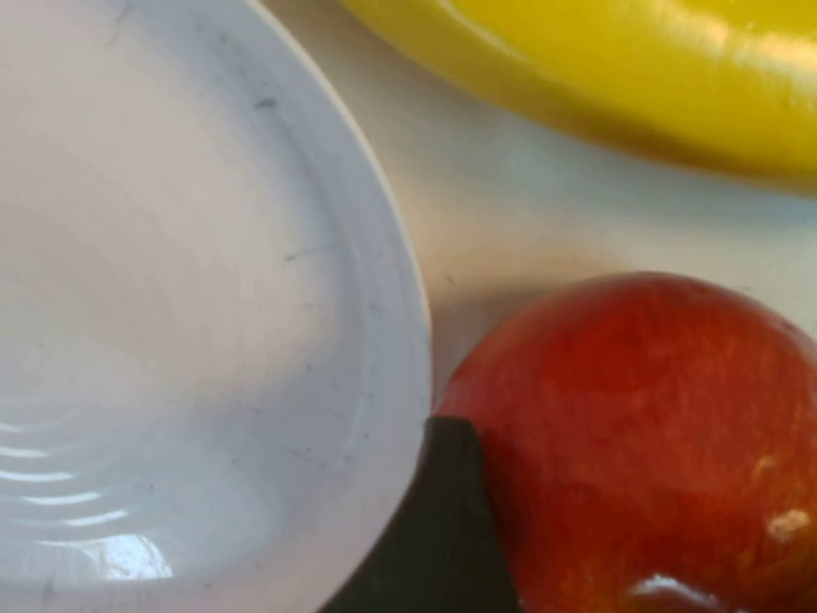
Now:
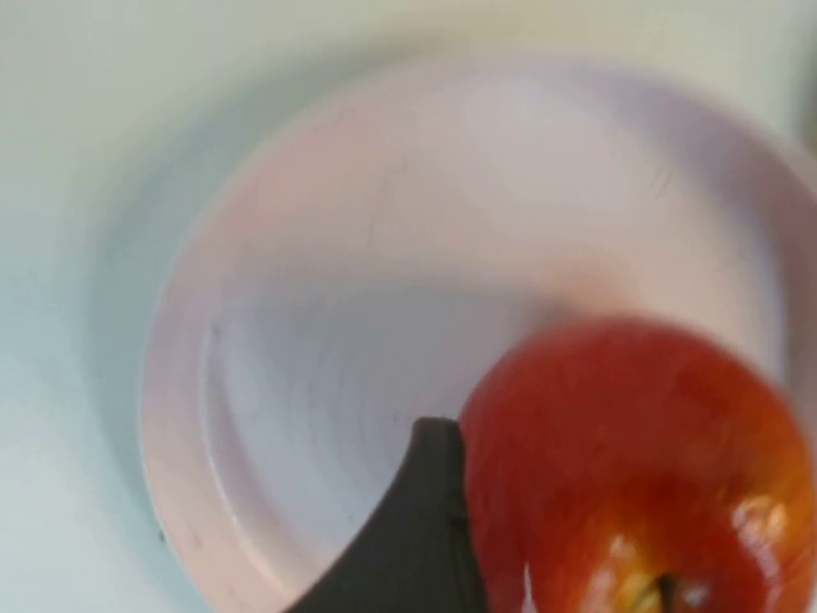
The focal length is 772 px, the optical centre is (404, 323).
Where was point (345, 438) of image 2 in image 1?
out of view
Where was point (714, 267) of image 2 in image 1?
[103, 55]
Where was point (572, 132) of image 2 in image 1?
out of view
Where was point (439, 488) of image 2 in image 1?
on the gripper
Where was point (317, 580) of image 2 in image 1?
on the gripper
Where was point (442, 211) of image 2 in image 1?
out of view
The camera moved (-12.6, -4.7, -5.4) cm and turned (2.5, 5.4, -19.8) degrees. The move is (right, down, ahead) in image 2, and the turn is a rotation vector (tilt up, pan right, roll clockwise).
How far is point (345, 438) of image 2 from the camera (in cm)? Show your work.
Match in image 1: out of view, so can't triangulate
Estimated depth ≈ 22.2 cm
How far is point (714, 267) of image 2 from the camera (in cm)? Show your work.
Match in image 1: (103, 55)
Lens distortion: small
With the camera's turn undone = (103, 55) rotated by (-2.5, -5.4, 19.8) degrees = (130, -17)
Disparity in x = 130 − 714 = -584 px
Pixels from centre = 130 − 404 = -274 px
Depth = (focal length × move right − pixels from centre × move ahead) / disparity = (772 × (-12.6) − (-274) × (-5.4)) / (-584) = (-9727.2 − 1479.6) / (-584) = -11206.8 / (-584) = 19.2 cm
